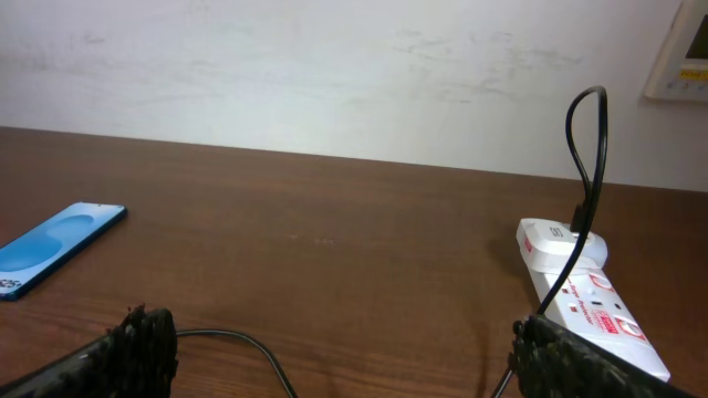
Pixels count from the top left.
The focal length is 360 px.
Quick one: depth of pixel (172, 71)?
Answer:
about 61 centimeters
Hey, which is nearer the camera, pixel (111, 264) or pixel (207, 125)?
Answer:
pixel (111, 264)
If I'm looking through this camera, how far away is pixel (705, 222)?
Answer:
about 49 centimeters
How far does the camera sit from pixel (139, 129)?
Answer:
about 67 centimeters
